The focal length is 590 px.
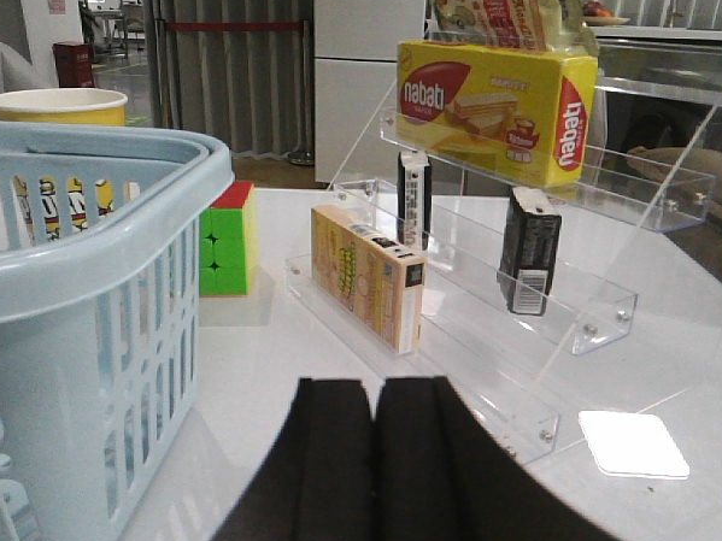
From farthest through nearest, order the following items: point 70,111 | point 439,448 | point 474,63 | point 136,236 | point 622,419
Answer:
1. point 70,111
2. point 474,63
3. point 622,419
4. point 136,236
5. point 439,448

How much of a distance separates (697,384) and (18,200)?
1.692ft

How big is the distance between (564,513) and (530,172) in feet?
1.289

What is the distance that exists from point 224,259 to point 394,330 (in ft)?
0.616

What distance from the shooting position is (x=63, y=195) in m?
0.395

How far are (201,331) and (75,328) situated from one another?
29.3 cm

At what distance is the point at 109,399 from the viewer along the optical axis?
0.883 ft

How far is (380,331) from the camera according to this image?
1.646 feet

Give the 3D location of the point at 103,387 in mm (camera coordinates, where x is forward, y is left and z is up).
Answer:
(260, 112, -51)

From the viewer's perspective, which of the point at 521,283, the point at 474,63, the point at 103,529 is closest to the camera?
the point at 103,529

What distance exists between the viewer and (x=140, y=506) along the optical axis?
343 millimetres

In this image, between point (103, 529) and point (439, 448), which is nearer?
point (439, 448)

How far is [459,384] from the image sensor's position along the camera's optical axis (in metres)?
0.459

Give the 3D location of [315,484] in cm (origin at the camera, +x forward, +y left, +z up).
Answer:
(8.4, 0.6, -3.0)

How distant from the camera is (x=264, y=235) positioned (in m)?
0.734

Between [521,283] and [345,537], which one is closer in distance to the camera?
[345,537]

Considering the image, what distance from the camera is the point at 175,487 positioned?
0.358 m

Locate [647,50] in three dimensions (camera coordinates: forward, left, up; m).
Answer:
(0.415, -0.200, 0.154)

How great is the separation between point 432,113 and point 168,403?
0.330 m

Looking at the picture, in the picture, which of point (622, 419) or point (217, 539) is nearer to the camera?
point (217, 539)

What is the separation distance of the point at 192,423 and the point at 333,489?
353 mm

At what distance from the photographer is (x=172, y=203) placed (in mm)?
265

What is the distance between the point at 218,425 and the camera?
0.409m
